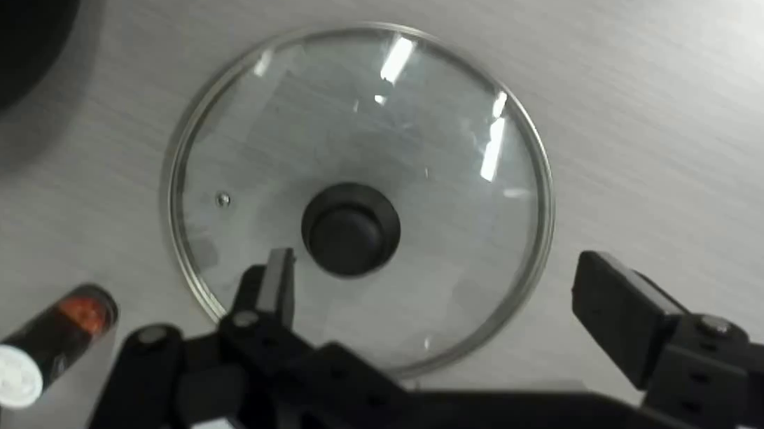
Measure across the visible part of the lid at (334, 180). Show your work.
Actual size ≈ 25.0 cm
Edge pixels: (181, 132), (547, 247)
Apparent size = sqrt((547 - 181)^2 + (247 - 132)^2) = 384 px
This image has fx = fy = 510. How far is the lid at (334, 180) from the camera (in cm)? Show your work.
Depth = focal length * actual size / apparent size = 510 * 25.0 / 384 = 33.2 cm
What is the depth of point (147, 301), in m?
0.381
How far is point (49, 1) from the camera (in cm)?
28.8
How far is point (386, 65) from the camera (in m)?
0.313
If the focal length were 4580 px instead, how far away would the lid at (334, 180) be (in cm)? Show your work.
Depth = focal length * actual size / apparent size = 4580 * 25.0 / 384 = 298.2 cm
